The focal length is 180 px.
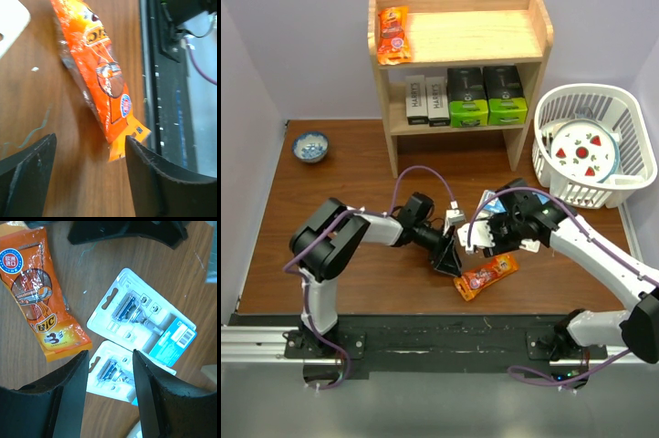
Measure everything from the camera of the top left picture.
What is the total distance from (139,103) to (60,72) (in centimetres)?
12.5

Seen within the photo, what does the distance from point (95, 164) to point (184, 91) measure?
25.7 centimetres

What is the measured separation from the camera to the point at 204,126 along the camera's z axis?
0.393 meters

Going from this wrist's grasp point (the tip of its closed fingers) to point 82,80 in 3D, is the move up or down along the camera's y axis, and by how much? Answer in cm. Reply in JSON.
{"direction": "up", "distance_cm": 5.4}

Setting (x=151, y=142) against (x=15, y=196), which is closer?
(x=15, y=196)

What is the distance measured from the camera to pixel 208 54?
521mm

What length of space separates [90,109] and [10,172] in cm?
12.1

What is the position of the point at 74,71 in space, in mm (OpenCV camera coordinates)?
(-35, -39, 182)

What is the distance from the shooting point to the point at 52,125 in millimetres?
154

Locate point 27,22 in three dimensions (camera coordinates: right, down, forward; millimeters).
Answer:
(-73, -78, 155)

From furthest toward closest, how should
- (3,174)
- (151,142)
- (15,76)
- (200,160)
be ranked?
(200,160), (151,142), (15,76), (3,174)

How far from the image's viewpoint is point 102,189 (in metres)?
0.179

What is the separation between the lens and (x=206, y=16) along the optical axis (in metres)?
0.592

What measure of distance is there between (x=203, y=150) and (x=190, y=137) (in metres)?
0.058

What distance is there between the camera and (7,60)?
137mm

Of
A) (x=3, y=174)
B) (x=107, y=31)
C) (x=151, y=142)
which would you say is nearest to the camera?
(x=3, y=174)

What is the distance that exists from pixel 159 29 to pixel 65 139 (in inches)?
10.83

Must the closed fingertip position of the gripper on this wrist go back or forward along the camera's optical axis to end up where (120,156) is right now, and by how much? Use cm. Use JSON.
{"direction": "forward", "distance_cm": 2.7}

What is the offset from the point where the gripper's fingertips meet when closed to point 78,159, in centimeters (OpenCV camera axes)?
(-1.3, 2.3, 1.9)

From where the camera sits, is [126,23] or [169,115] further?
[169,115]

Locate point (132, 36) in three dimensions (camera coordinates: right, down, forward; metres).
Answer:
(0.036, -0.111, 0.273)

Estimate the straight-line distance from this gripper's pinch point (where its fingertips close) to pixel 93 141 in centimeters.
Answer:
3.6

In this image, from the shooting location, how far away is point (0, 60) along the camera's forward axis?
0.438 ft

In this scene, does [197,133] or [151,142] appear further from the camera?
[197,133]

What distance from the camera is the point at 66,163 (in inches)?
6.16

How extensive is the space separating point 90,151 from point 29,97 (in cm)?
7.9

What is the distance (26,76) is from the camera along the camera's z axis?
0.145m
